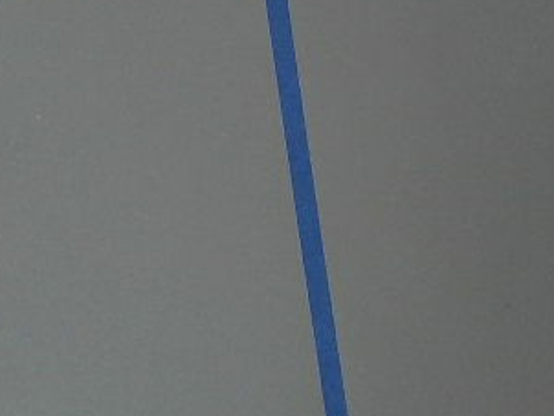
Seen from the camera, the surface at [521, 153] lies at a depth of 38.4 cm.
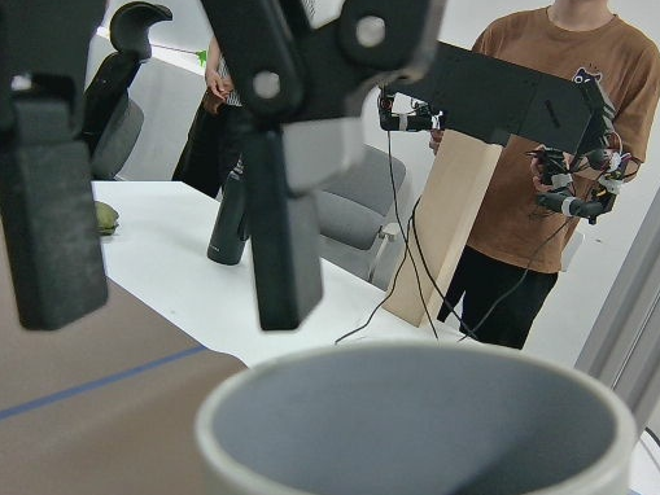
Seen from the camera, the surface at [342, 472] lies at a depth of 15.9 cm.
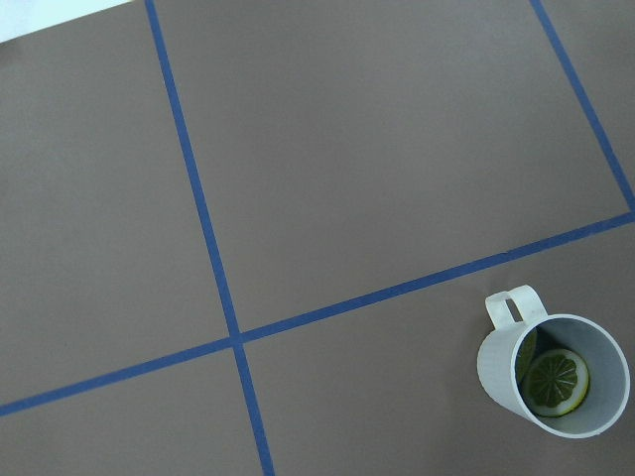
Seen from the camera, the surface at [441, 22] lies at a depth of 49.1 cm.
